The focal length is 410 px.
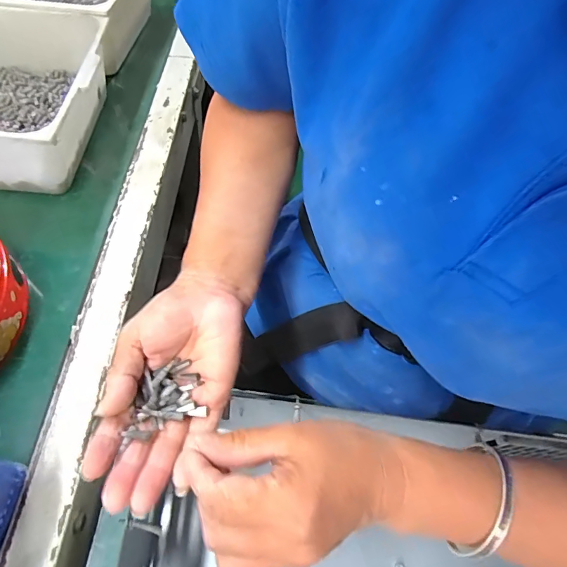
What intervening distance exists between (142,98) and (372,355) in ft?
1.881

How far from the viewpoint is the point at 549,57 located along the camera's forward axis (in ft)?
0.494

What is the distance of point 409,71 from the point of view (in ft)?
0.562

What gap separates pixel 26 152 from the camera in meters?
0.444

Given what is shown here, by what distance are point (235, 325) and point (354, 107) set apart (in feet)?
0.475

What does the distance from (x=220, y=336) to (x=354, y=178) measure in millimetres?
126

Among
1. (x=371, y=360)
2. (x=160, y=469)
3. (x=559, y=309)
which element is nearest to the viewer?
(x=559, y=309)

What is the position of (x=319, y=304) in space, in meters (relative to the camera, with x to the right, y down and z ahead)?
(0.028, 0.017, 0.350)

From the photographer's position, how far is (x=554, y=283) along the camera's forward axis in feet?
0.609

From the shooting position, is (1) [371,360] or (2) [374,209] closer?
(2) [374,209]

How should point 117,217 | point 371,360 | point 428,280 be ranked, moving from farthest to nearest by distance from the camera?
point 117,217
point 371,360
point 428,280

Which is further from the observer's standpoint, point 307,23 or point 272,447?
point 272,447

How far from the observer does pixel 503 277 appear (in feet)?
0.641

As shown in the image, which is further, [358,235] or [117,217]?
[117,217]

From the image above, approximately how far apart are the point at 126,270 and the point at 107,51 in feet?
1.277

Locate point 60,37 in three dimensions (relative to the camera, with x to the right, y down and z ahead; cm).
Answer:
(-35.3, -38.9, 60.6)

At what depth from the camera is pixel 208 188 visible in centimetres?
30.4

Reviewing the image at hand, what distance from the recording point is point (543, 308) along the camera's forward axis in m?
0.193

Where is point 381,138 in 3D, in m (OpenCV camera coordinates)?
(0.042, -0.064, 0.188)

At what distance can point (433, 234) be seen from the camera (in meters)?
0.199

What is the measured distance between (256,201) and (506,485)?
0.225 metres

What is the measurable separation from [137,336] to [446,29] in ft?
0.723

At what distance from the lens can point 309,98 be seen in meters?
0.222
